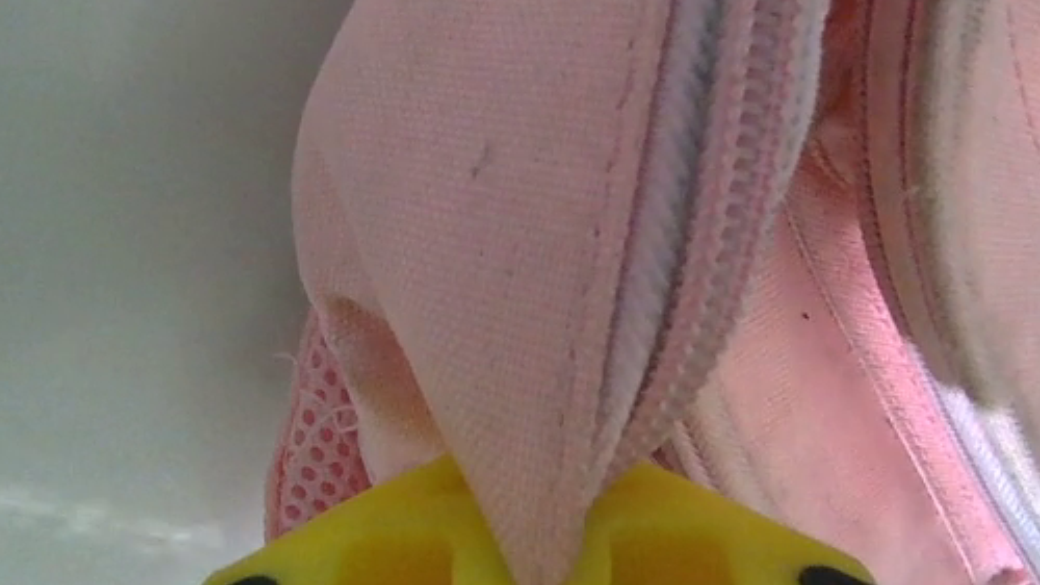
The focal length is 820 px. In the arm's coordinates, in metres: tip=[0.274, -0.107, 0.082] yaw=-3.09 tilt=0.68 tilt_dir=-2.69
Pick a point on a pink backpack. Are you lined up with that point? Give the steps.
Pink backpack: at (546, 140)
Spot straight below the gripper: (323, 312)
Gap right in the picture ≈ -0.007 m (measured in the arm's xy plane; from this camera angle, the point appears right of the landing spot)
Gap up in the picture ≈ 0.041 m
Picture right, in the arm's axes = (cos(yaw), sin(yaw)) = (cos(-3.09), sin(-3.09)) = (-0.999, -0.052)
Picture up, in the arm's axes = (-sin(yaw), cos(yaw)) = (0.052, -0.999)
Move = gap right * picture right + gap up * picture up = -0.007 * (-0.999, -0.052) + 0.041 * (0.052, -0.999) = (0.009, -0.041) m
Target = tip + move = (0.274, -0.107) + (0.009, -0.041) = (0.283, -0.148) m
Distance to move = sqrt(0.009^2 + (-0.041)^2) = 0.042 m
Lined up (within 0.02 m)? 0.042 >= 0.02, so no
